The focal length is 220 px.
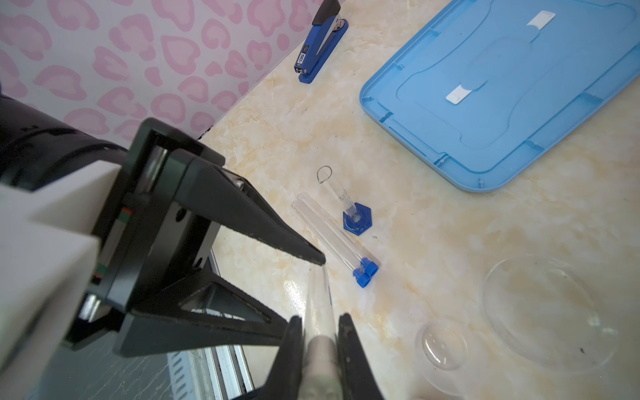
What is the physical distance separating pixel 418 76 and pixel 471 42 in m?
0.083

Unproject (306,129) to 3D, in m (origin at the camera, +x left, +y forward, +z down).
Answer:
(0.022, 0.410, -0.121)

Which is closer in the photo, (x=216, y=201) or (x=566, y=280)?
(x=216, y=201)

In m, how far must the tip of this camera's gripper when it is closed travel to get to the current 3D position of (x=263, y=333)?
0.039

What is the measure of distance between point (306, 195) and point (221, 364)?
0.844 ft

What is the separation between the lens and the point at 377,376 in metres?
0.243

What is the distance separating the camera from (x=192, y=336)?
0.343 feet

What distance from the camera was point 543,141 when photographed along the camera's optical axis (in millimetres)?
251

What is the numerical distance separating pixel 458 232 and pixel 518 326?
0.095 metres

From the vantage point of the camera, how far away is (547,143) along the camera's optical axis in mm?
248

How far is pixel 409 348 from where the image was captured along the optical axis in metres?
0.240

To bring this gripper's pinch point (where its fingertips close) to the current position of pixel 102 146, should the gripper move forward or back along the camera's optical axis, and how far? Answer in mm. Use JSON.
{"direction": "forward", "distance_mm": 28}

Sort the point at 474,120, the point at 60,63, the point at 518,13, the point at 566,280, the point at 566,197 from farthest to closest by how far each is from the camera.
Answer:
the point at 60,63 → the point at 518,13 → the point at 474,120 → the point at 566,197 → the point at 566,280

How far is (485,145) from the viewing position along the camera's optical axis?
276 millimetres

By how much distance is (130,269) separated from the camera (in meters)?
0.096

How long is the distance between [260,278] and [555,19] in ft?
1.706

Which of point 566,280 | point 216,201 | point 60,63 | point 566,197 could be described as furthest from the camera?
point 60,63

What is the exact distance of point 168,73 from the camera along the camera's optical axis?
491mm

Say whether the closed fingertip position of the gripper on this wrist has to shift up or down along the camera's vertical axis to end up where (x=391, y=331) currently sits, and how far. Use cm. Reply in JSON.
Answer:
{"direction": "down", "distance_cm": 8.8}

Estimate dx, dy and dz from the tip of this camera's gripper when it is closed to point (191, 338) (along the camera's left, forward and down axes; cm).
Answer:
(5.8, 1.0, 1.0)

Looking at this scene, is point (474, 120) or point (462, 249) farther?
point (474, 120)

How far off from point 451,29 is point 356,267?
373 millimetres

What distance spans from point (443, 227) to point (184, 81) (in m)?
0.594

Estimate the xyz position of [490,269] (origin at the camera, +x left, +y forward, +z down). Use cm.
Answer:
(-18.2, 23.6, 6.8)

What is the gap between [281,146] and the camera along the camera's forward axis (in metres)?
0.419

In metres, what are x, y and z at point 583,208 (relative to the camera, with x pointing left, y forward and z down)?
(-0.265, 0.224, 0.007)

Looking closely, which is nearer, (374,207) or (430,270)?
(430,270)
